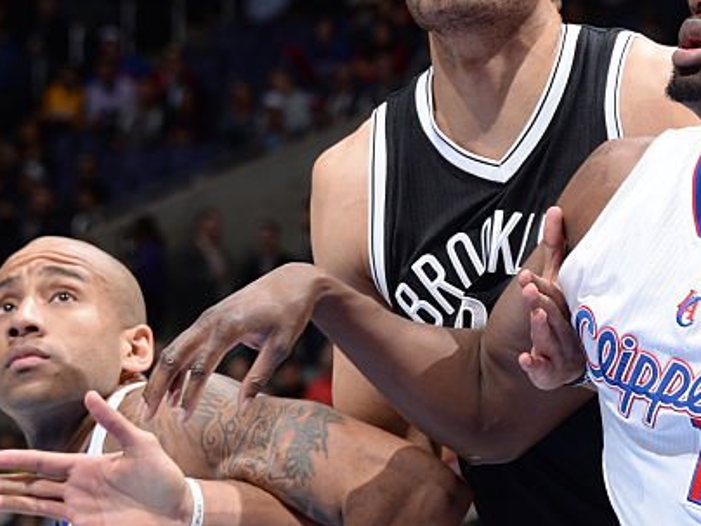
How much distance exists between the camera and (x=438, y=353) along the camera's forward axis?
13.7 feet

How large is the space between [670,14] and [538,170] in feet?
42.4

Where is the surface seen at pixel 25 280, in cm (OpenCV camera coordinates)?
(-64, 3, 453)

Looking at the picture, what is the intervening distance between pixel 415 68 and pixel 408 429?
43.8 feet

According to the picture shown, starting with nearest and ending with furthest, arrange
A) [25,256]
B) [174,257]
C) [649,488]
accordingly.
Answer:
[649,488]
[25,256]
[174,257]

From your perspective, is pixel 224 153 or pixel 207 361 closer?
pixel 207 361

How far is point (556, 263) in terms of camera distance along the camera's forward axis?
3.99m

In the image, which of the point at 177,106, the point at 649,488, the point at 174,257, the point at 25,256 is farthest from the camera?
the point at 177,106

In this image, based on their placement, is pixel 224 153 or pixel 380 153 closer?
pixel 380 153

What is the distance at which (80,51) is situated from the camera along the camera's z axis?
2161cm

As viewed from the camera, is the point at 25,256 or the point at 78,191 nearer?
the point at 25,256

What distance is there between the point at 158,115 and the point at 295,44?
1.57 m

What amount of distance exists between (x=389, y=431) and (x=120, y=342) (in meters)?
0.59

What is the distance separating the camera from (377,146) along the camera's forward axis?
16.1 ft

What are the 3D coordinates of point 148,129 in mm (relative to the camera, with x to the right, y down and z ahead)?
(-1748, -1161, 19746)

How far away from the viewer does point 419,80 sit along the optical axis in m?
4.95

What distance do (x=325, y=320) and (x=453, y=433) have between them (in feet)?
1.08

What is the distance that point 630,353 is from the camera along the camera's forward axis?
376 cm

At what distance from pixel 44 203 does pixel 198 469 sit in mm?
14156

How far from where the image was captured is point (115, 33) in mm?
21872

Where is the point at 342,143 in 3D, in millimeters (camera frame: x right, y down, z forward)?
(-17, -274, 5162)

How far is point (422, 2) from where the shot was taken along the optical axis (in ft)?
15.3

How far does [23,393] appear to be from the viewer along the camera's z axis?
4.43 m
